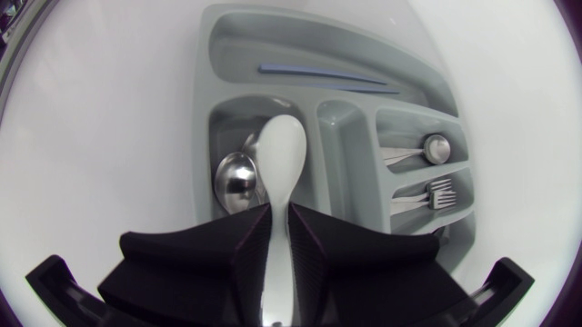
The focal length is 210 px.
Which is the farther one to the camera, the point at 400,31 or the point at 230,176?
the point at 400,31

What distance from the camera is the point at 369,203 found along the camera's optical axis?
0.14m

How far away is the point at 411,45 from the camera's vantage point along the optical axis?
34.3 cm

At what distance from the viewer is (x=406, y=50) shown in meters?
0.20

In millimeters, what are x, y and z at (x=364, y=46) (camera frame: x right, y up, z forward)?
(87, 113, 187)

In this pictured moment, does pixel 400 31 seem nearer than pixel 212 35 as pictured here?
No

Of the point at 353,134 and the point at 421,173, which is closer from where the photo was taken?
the point at 353,134

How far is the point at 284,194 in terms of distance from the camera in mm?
108

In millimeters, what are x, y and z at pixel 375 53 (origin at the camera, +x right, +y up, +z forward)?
(105, 113, 198)

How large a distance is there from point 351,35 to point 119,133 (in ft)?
0.71

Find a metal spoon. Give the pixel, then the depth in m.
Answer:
(235,180), 0.125 m

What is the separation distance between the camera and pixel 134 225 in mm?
104

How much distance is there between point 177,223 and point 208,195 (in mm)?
43

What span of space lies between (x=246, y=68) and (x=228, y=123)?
58mm

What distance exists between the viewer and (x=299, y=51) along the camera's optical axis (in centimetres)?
18.5

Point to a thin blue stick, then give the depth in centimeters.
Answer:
(315, 71), 18.6 centimeters

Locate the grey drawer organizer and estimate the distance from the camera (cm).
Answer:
(205,54), 11.5 cm

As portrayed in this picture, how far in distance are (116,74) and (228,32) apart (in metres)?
0.10

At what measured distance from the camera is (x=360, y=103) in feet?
0.47

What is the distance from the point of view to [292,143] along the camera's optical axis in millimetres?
114
